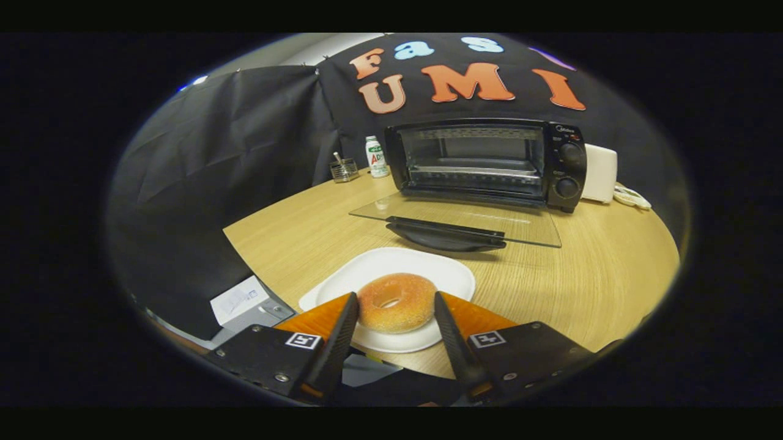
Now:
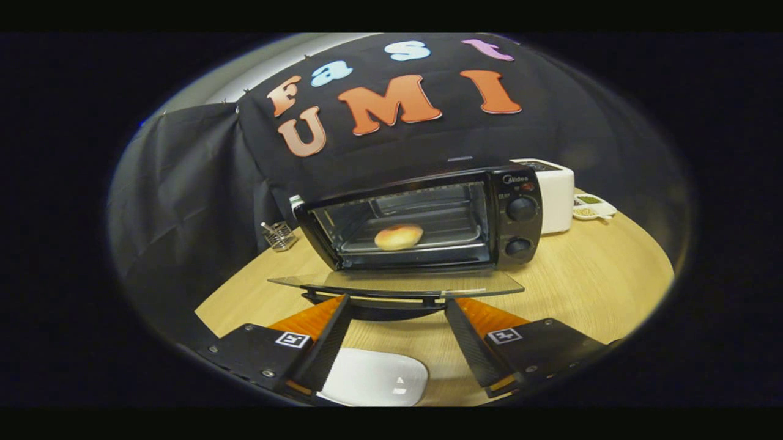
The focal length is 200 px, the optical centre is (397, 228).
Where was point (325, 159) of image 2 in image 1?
[400, 118]
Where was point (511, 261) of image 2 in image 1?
[559, 199]
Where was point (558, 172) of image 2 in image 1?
[604, 149]
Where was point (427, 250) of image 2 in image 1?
[488, 177]
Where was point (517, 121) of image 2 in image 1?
[581, 117]
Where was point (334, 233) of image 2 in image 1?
[411, 154]
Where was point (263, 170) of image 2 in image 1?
[337, 121]
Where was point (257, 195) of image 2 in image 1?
[325, 141]
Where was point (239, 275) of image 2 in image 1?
[294, 201]
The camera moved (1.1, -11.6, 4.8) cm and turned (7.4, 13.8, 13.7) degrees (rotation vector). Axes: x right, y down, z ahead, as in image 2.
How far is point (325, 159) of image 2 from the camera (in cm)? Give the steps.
Match in image 1: (400, 118)
Lens distortion: too large to triangulate
Estimated depth ≈ 88.0 cm
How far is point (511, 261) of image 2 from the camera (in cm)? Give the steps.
Match in image 1: (559, 199)
Lens distortion: too large to triangulate
Estimated depth ≈ 25.2 cm
